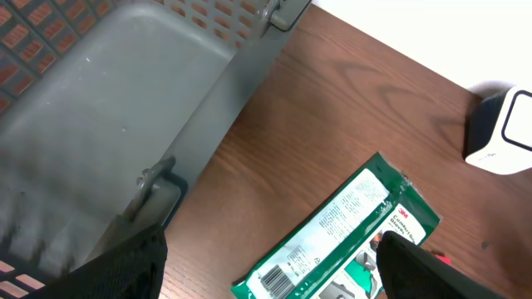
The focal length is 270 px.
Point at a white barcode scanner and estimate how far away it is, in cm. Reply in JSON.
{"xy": [499, 138], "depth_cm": 40.9}
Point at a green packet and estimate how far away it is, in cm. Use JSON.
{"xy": [320, 264], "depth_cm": 35.7}
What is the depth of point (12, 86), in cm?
31.6
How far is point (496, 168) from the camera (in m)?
0.449
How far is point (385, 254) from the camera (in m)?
0.090
